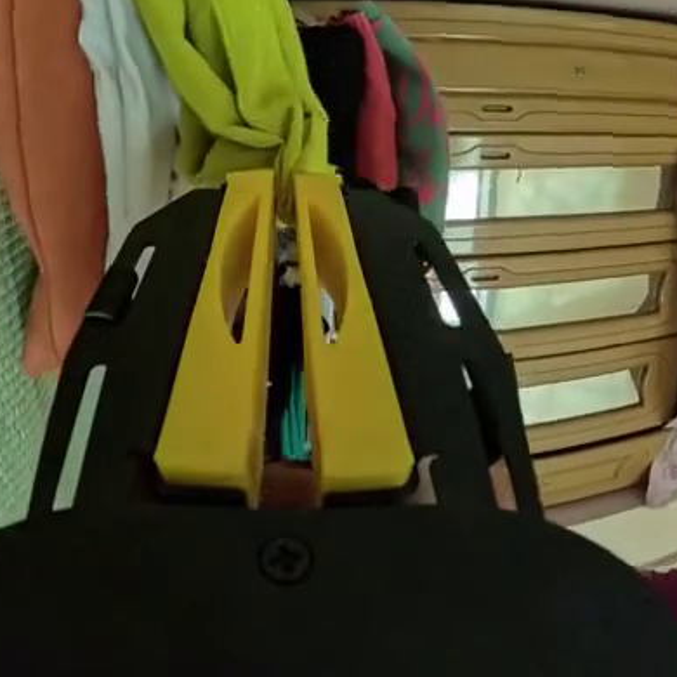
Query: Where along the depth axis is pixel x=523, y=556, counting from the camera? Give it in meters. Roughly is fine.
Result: 0.06 m.
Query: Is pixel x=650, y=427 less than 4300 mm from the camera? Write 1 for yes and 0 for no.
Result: 1
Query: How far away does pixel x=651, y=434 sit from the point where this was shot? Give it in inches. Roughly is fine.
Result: 73 in.
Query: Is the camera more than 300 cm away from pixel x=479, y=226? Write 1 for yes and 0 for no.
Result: 0
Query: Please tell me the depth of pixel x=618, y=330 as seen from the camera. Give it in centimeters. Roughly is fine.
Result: 172 cm.
